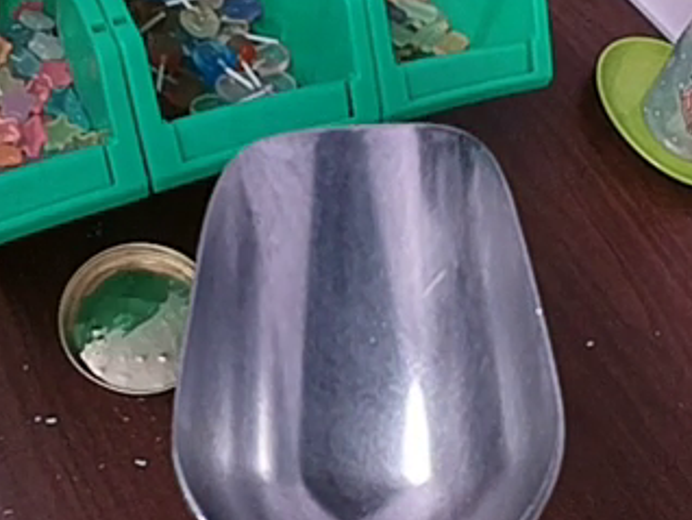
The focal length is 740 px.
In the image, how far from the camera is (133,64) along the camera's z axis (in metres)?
0.299

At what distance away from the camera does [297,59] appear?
1.318 feet

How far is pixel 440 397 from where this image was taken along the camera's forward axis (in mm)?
120

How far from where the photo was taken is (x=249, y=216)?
0.452ft

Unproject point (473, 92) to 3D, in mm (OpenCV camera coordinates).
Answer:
(69, -90, 389)

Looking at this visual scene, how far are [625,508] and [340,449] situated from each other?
0.329 meters

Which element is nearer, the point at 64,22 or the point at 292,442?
the point at 292,442

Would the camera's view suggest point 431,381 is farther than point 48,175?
No

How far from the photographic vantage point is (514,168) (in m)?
0.485

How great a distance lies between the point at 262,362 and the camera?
4.85 inches

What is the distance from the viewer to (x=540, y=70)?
0.408 m

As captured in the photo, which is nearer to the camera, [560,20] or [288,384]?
[288,384]

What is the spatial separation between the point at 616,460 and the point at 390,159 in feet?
1.047

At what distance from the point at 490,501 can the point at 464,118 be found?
1.373ft

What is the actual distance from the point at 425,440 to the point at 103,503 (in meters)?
0.269

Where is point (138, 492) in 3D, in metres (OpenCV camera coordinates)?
(-0.102, 0.114, 0.340)

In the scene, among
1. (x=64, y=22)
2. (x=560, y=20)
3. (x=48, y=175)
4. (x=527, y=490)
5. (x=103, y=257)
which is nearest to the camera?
(x=527, y=490)

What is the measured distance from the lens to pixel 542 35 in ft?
1.326

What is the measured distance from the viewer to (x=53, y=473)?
33.4 cm

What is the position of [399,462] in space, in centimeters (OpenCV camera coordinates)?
(0.8, 3.2, 11.5)

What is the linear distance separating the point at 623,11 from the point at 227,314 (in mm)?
598

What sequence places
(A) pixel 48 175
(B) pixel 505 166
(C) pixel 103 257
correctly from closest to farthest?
(A) pixel 48 175 < (C) pixel 103 257 < (B) pixel 505 166
